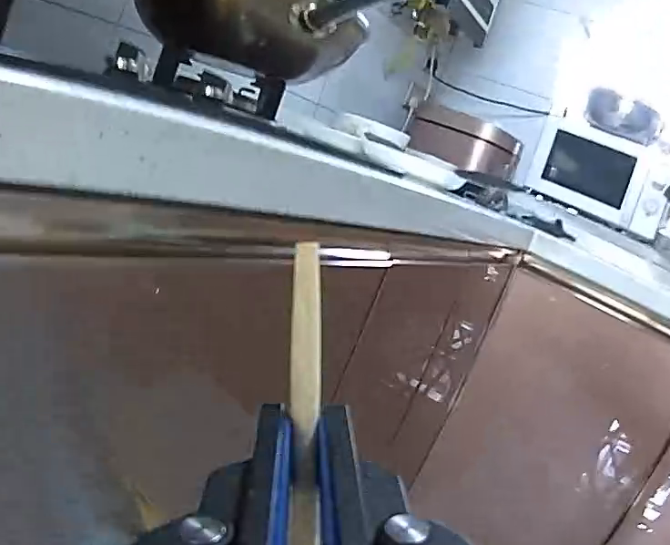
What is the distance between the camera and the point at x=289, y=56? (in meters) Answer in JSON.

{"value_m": 0.624}

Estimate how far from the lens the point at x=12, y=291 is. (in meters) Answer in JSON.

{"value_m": 0.229}

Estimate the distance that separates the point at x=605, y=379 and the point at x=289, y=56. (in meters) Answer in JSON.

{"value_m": 0.821}

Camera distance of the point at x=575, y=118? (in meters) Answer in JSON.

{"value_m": 1.486}

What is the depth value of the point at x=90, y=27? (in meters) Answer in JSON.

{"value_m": 0.744}

